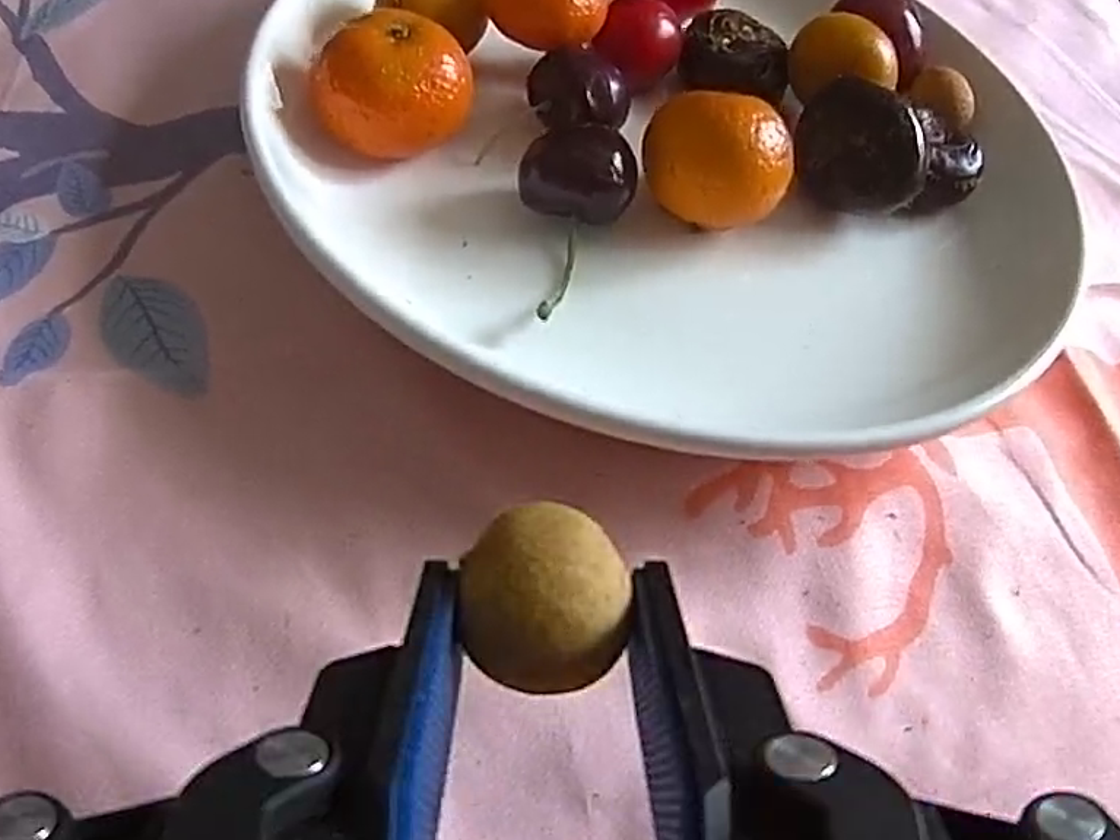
Q: To slide the white plate at (796, 336) to the nearest side edge of the photo, which way should it move, left or right?
A: Right.
Q: Rotate this image 180 degrees: would the small tan fruit at (543, 580) then appear higher than the tangerine at (390, 79)?
A: Yes.
Q: If the small tan fruit at (543, 580) and the tangerine at (390, 79) were lined up directly in front of the lens without changing how far each is from it, which would be at least partly hidden, the small tan fruit at (543, 580) or the tangerine at (390, 79)?
A: The tangerine.
